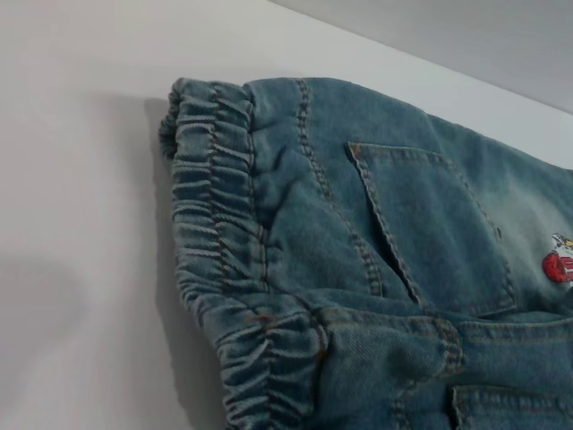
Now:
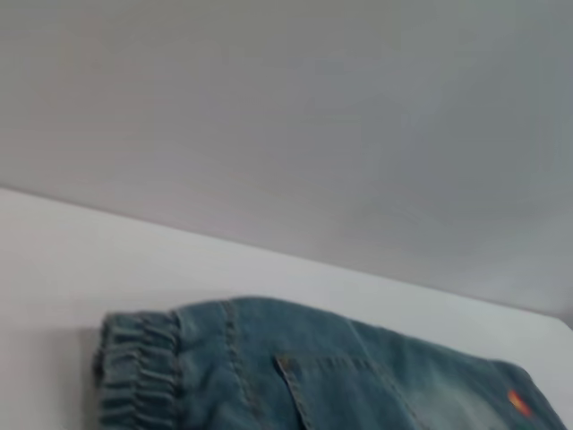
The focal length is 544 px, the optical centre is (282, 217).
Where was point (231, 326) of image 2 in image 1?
[304, 109]
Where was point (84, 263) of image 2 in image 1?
[148, 29]
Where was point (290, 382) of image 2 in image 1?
[362, 171]
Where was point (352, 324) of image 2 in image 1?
[429, 119]
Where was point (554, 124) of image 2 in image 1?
out of view
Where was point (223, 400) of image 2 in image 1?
[296, 181]
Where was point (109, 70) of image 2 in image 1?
out of view
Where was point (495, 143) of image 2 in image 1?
out of view
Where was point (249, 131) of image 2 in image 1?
out of view
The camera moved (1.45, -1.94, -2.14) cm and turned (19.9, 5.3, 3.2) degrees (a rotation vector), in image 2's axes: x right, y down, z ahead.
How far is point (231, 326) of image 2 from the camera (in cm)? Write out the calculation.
In image 1: (304, 109)
Lens distortion: small
With the camera's turn undone = (304, 109) rotated by (-19.9, -5.3, -3.2) degrees = (252, 300)
Disparity in y = 300 - 326 = -26 px
Pixels from centre = 300 - 217 = 83 px
Depth = (focal length × move down - pixels from centre × move ahead) / disparity = (544 × (-1.94) - 83 × (-2.14)) / (-26) = (-1055.36 - (-177.62)) / (-26) = -877.74 / (-26) = 33.8 cm
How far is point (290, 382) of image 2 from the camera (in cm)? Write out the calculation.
In image 1: (362, 171)
Lens distortion: small
With the camera's turn undone = (362, 171) rotated by (-19.9, -5.3, -3.2) degrees = (315, 360)
Disparity in x = 315 - 290 = 25 px
Pixels from centre = 315 - 282 = 33 px
Depth = (focal length × move right - pixels from centre × move ahead) / disparity = (544 × 1.45 - 33 × (-2.14)) / 25 = (788.8 - (-70.62)) / 25 = 859.42 / 25 = 34.4 cm
